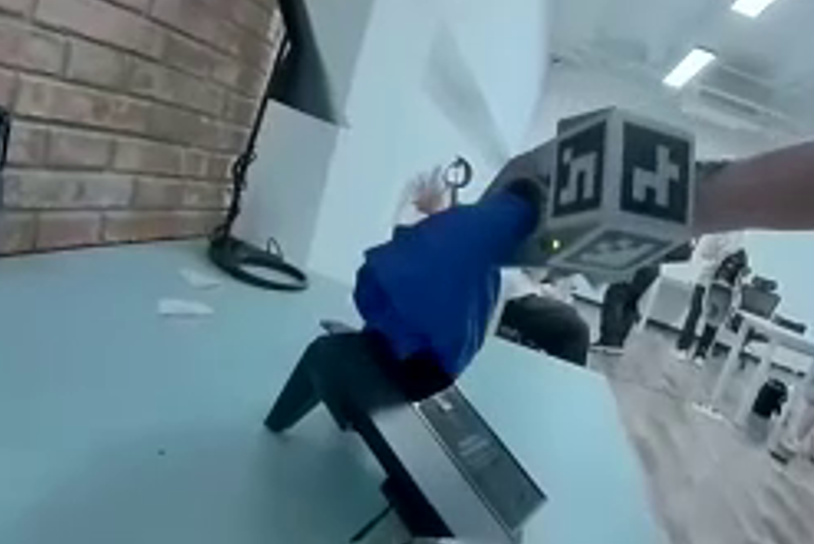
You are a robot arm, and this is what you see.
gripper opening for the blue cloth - 0.099 metres
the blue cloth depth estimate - 0.370 metres
